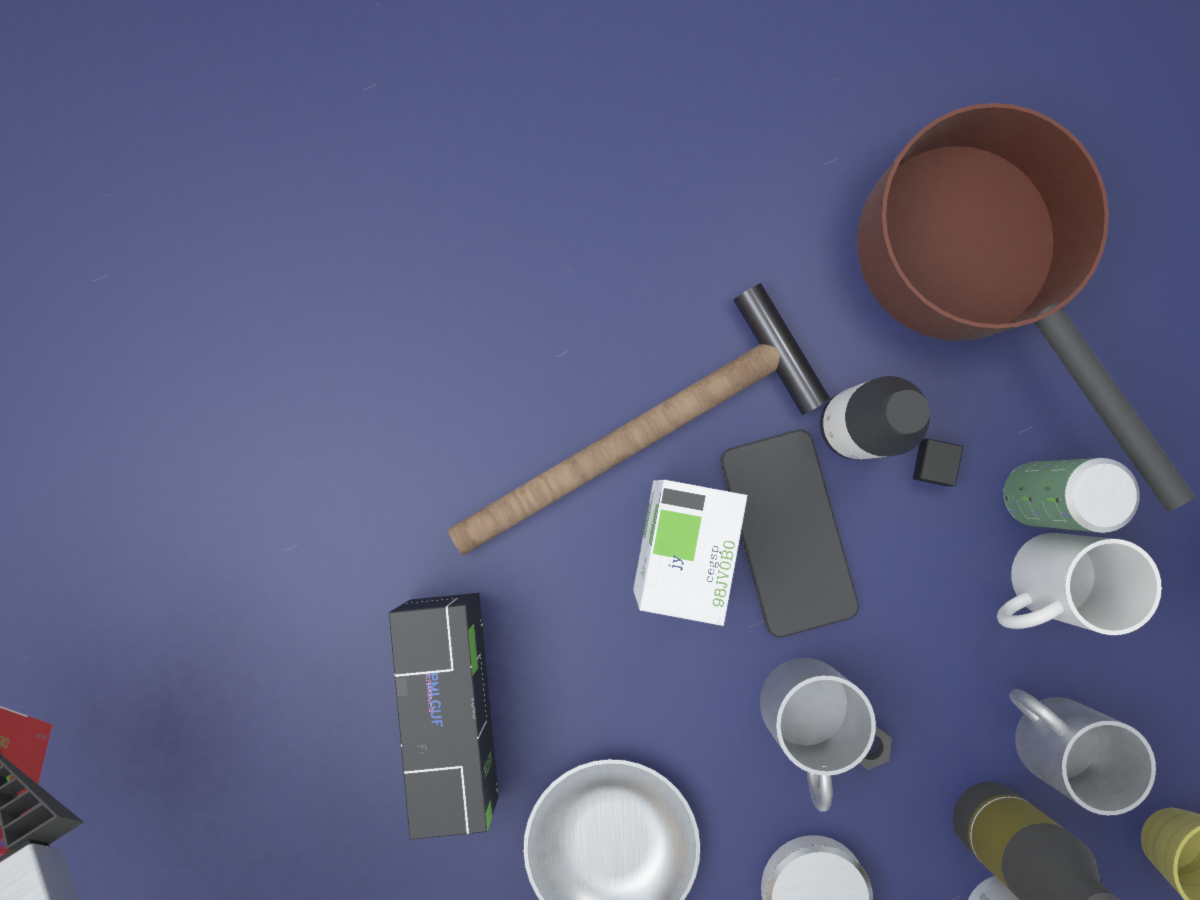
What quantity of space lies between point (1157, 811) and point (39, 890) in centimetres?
82.8

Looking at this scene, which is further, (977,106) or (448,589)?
(448,589)

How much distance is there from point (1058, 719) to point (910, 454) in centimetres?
23.4

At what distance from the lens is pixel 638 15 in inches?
37.83

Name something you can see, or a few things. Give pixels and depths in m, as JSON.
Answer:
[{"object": "block", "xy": [938, 462], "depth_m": 0.926}, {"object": "phone", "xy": [790, 534], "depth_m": 0.939}]

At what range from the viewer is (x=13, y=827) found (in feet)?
2.260

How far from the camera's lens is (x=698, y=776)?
0.941 m

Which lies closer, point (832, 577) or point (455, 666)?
point (455, 666)

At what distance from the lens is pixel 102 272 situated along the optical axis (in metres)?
0.954

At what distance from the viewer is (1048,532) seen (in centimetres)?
94.8

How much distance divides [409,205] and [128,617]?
0.412m

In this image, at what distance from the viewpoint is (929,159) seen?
95.3cm

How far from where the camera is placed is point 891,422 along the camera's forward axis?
2.584 ft

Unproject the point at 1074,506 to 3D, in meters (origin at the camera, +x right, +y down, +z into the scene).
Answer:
(0.337, 0.040, 0.815)

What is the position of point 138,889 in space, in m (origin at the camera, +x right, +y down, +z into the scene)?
(-0.377, 0.359, 0.939)

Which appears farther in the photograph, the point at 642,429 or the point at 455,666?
the point at 642,429

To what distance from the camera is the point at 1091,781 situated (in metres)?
0.914

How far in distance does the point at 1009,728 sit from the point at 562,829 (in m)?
0.376
